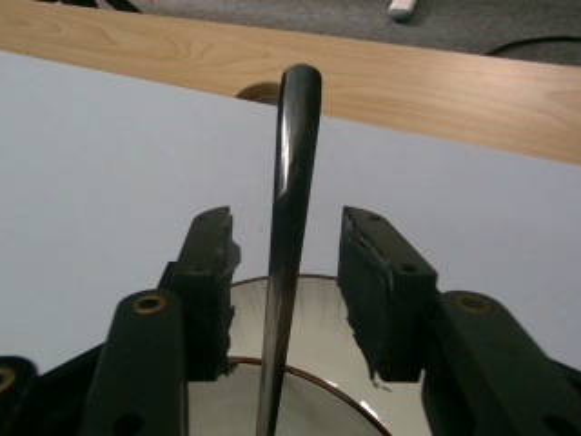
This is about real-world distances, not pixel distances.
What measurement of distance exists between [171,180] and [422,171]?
15.0 cm

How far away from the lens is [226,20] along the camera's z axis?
1.38m

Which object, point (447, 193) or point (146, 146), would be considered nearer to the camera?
point (447, 193)

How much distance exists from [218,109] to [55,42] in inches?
9.49

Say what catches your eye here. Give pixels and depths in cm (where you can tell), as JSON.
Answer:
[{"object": "spoon handle", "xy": [291, 182]}, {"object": "bowl", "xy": [324, 315], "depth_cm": 17.3}]

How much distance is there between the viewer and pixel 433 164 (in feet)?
0.75

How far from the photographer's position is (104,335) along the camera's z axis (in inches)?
8.01

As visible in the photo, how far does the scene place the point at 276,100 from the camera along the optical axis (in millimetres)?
297

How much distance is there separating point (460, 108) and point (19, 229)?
0.994 ft

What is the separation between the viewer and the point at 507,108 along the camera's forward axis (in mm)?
267

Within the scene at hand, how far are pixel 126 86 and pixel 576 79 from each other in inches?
12.29

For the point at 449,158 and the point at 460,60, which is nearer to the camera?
the point at 449,158

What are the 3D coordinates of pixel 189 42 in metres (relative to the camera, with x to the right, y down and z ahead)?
(-0.091, -0.158, 0.346)

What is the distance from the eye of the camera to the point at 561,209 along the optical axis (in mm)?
206

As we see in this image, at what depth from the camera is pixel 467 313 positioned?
2.76 inches

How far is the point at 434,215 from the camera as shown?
21.4 cm

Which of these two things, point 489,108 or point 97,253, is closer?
point 97,253

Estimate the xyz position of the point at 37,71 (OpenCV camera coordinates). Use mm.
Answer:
(-221, -128, 324)
